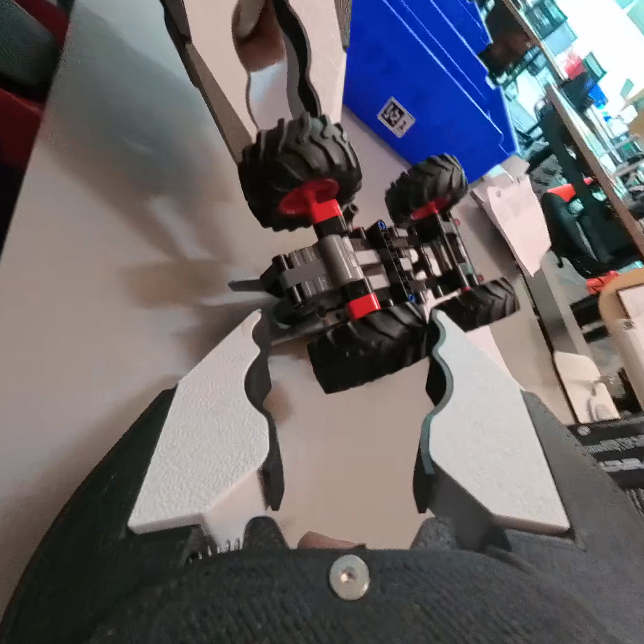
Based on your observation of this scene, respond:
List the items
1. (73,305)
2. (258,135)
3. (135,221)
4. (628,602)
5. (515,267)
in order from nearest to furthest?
(628,602), (258,135), (73,305), (135,221), (515,267)

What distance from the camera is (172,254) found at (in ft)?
0.72

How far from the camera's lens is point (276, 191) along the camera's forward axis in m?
0.15

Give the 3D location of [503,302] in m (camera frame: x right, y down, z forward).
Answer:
(0.114, -0.012, 0.203)

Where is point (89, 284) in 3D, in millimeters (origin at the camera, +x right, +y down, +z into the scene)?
(-119, -18, 188)

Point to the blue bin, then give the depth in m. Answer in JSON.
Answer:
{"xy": [417, 68], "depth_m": 0.385}

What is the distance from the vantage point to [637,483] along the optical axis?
0.867ft

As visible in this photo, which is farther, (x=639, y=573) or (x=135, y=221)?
(x=135, y=221)

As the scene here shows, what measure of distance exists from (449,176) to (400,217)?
0.136 feet

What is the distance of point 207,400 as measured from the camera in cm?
8.7

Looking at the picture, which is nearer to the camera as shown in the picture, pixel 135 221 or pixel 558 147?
pixel 135 221

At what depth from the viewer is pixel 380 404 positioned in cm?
25.7

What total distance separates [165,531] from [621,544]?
7.8 cm

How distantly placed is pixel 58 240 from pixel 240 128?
0.363 ft

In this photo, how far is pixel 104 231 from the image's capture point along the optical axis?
0.672ft

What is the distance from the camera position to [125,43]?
27.8 centimetres

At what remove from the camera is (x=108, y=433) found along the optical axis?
16.2 centimetres
